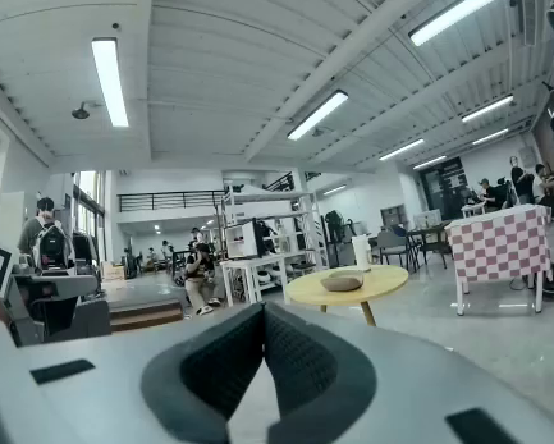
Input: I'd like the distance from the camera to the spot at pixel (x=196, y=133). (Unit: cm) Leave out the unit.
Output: 291
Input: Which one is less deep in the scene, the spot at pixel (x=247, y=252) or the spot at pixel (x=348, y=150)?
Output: spot at pixel (x=247, y=252)
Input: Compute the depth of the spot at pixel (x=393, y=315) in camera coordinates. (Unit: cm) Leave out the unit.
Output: 174
